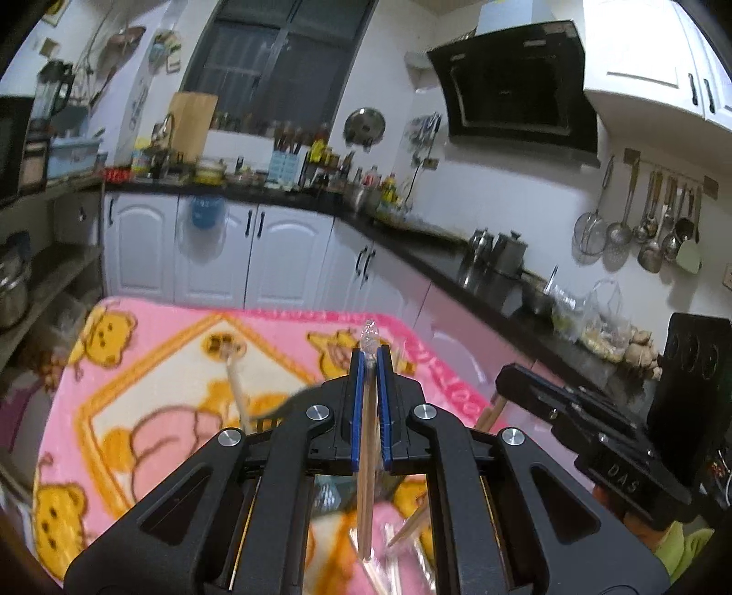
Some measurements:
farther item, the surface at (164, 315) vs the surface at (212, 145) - the surface at (212, 145)
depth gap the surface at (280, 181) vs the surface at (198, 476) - 1.6 m
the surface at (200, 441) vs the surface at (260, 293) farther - the surface at (260, 293)
